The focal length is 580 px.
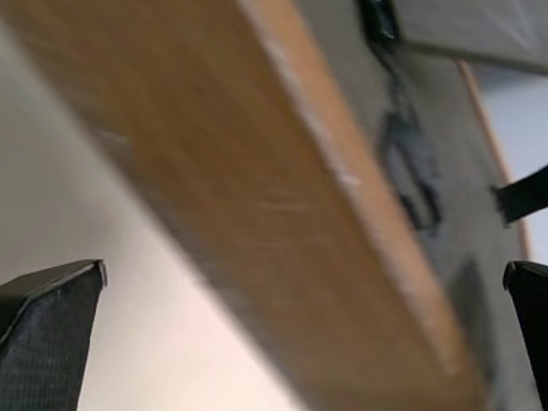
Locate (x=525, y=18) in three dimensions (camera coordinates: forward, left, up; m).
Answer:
(0.097, -0.041, 0.031)

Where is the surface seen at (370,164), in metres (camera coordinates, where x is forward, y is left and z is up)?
(0.068, -0.011, 0.005)

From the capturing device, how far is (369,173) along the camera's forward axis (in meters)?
0.07

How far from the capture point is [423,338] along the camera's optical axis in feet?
0.23

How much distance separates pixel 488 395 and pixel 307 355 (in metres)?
0.03

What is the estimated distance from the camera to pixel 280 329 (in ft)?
0.25

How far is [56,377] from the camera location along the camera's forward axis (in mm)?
77

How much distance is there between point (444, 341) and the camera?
2.89 inches

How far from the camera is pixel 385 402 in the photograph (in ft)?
0.26

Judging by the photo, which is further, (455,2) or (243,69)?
(455,2)

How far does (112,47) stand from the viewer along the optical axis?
0.06 m

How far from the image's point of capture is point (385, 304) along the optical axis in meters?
0.07

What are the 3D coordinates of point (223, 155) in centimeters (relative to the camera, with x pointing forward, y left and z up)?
(6.5, 0.6, 0.5)

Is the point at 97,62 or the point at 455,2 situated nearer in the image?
the point at 97,62

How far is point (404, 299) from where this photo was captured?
69 mm

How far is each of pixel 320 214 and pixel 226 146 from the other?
1.3 cm

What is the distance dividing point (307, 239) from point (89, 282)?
0.04m

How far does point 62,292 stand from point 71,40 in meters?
0.04
